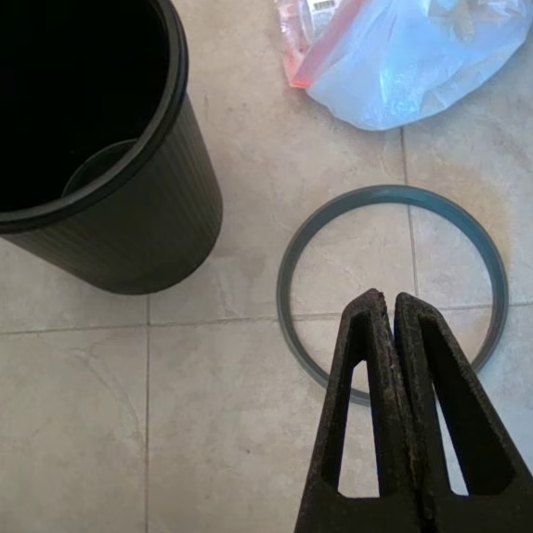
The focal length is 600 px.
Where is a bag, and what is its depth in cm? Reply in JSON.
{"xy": [406, 52], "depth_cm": 58.9}
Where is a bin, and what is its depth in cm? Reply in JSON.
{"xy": [22, 124], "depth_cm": 60.8}
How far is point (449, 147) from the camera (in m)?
0.706
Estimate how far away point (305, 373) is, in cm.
66.0
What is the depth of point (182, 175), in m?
0.516
